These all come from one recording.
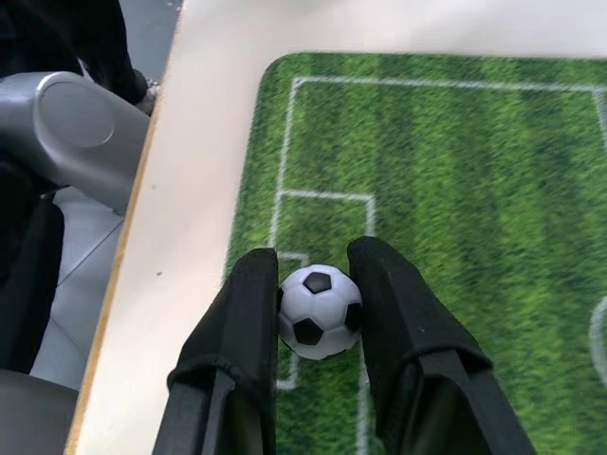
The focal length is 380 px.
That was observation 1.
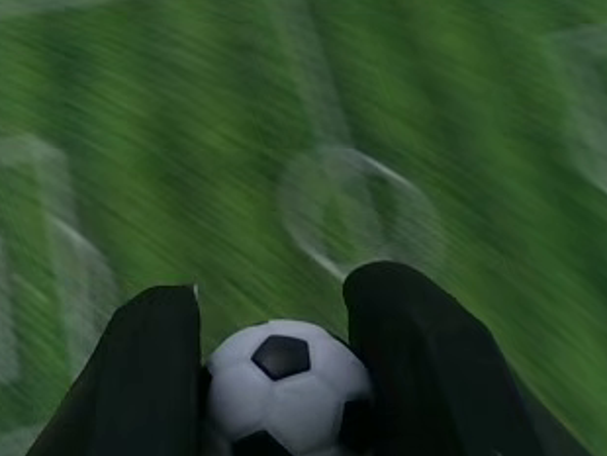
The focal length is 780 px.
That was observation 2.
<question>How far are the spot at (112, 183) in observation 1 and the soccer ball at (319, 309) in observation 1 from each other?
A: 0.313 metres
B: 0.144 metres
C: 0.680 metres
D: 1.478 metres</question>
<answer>A</answer>
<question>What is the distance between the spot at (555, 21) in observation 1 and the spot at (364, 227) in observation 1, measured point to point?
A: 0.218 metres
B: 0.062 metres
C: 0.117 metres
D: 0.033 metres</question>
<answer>C</answer>
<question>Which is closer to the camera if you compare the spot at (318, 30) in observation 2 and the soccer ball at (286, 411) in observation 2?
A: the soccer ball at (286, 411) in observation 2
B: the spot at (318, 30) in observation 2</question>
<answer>A</answer>
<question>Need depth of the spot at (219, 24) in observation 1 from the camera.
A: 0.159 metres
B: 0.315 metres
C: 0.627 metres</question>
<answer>A</answer>
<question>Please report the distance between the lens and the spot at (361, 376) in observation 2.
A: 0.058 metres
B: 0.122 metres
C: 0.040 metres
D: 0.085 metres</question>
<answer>D</answer>
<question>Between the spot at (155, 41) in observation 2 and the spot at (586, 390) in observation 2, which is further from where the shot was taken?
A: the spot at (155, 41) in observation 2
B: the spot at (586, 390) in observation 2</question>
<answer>A</answer>
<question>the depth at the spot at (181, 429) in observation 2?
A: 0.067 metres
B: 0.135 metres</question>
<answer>A</answer>
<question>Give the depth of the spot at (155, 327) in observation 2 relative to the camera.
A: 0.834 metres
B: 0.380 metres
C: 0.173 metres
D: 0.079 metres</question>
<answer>D</answer>
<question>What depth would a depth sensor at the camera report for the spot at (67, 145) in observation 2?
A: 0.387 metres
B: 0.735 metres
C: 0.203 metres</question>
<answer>C</answer>
